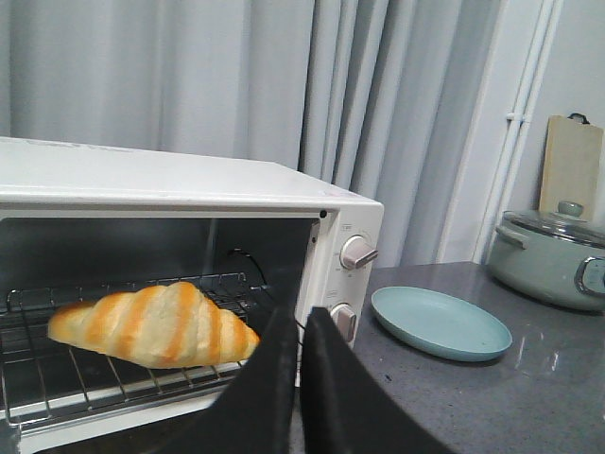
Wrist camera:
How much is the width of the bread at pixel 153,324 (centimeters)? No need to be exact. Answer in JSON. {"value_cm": 6}
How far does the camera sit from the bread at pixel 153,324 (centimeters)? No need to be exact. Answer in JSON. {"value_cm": 34}
